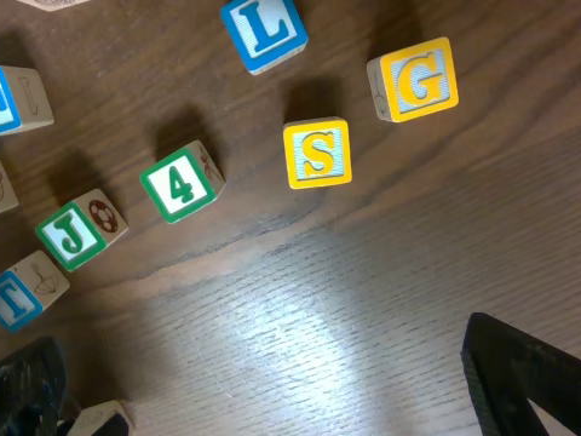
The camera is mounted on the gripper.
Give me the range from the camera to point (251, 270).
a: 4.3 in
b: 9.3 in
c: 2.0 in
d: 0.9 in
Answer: b
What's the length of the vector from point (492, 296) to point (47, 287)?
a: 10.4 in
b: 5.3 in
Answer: a
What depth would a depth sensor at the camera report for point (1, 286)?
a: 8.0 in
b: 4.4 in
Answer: a
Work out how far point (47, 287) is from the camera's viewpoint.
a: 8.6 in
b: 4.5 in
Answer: a
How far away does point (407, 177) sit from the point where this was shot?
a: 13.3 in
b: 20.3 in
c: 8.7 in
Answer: c
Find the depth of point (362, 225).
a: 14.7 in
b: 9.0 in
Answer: b
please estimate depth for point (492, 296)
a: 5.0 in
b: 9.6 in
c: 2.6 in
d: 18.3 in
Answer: b
